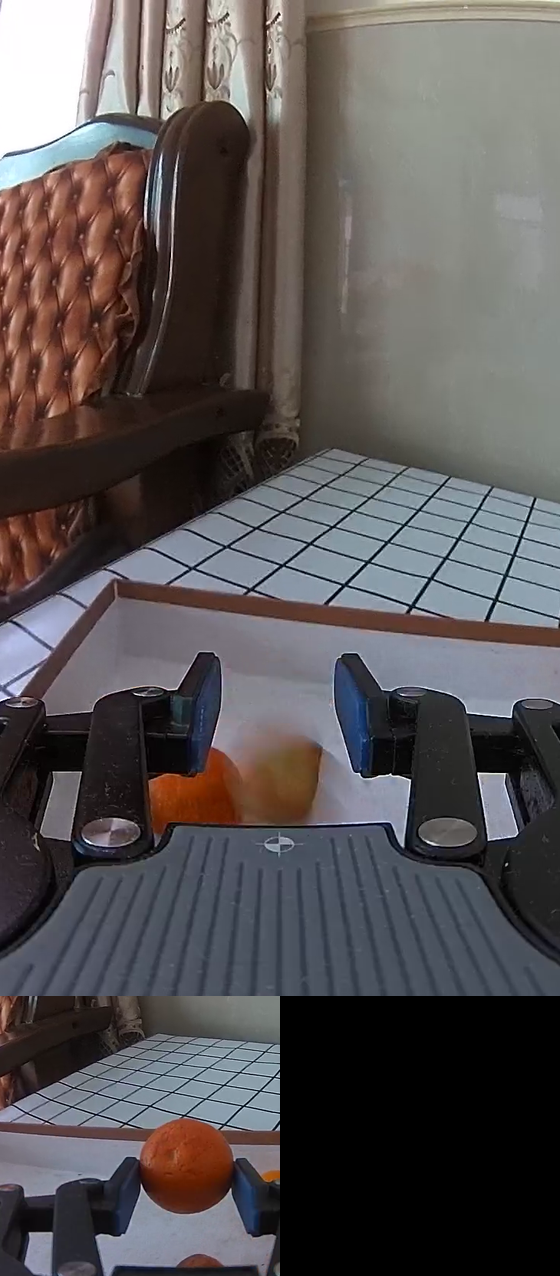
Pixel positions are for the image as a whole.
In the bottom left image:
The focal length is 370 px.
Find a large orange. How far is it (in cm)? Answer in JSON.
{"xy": [186, 1171], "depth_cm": 13.1}
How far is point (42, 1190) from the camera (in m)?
0.276
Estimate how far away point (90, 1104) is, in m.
0.430
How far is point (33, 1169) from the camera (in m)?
0.301
